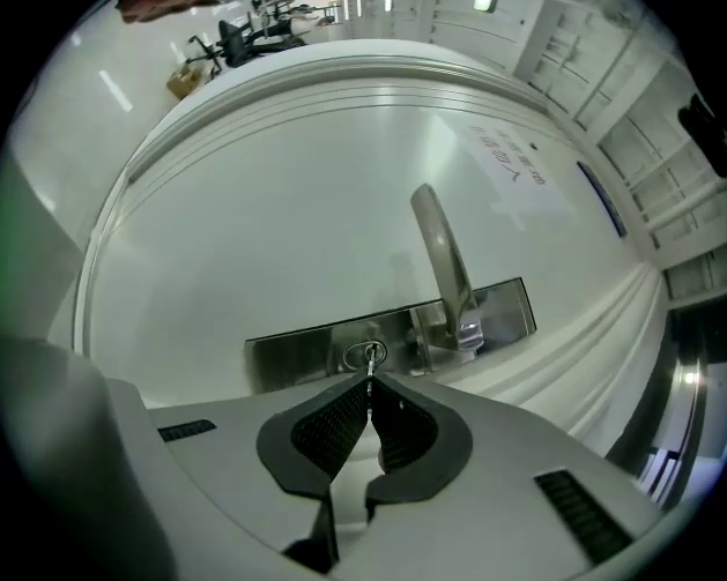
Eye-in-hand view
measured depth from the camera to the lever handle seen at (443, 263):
12cm
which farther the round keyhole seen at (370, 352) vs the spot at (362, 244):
the spot at (362, 244)
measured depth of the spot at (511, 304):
17cm
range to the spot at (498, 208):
20cm
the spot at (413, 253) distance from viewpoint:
19cm
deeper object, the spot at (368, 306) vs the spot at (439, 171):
the spot at (439, 171)
